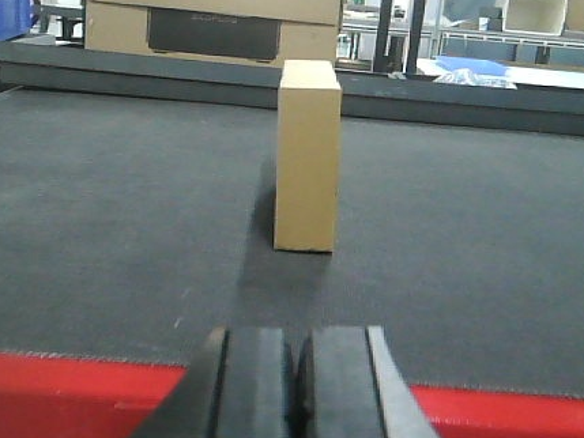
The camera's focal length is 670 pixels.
Compare pixel (37, 358) with pixel (353, 215): which one is closer to the camera? -> pixel (37, 358)
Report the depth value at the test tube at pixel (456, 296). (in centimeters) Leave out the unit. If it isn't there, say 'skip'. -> skip
Point to any package. If it isn't there, say 'skip'. -> (308, 154)
